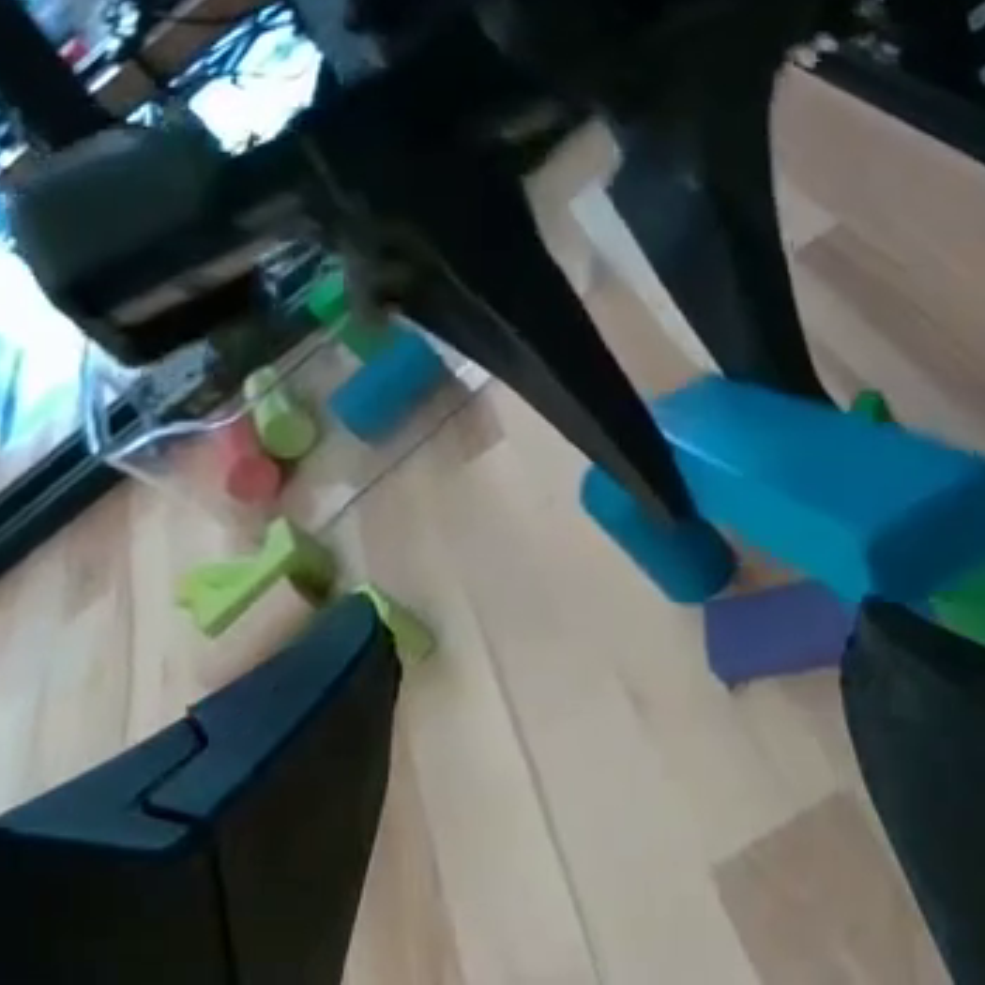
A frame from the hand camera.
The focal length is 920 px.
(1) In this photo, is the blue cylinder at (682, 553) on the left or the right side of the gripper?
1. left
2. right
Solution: 2
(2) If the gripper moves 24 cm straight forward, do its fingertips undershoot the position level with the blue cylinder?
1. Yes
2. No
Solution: 2
